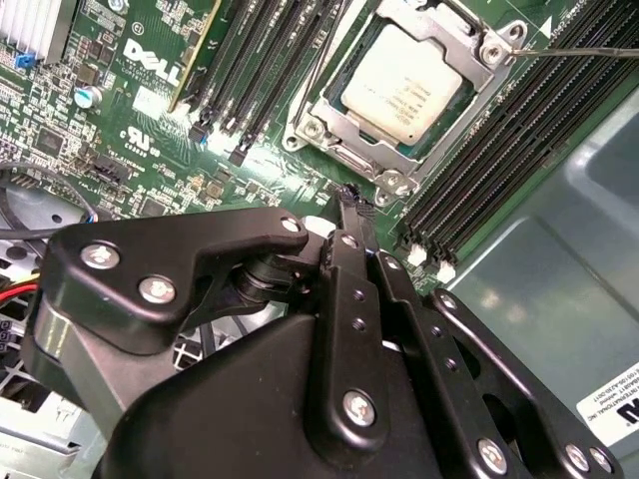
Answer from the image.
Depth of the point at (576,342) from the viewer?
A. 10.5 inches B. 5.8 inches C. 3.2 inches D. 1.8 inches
B. 5.8 inches
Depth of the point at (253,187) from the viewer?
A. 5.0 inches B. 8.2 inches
B. 8.2 inches
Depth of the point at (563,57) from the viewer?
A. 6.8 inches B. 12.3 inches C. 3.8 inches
A. 6.8 inches
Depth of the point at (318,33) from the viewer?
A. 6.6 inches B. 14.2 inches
A. 6.6 inches
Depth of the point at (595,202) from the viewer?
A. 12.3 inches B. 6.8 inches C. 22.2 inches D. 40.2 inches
B. 6.8 inches
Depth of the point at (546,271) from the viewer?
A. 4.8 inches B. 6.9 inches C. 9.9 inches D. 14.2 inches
B. 6.9 inches
